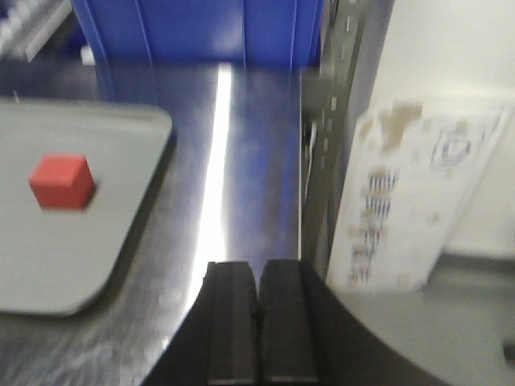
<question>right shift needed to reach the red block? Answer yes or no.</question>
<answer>No.</answer>
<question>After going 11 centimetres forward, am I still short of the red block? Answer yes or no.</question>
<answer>Yes.</answer>
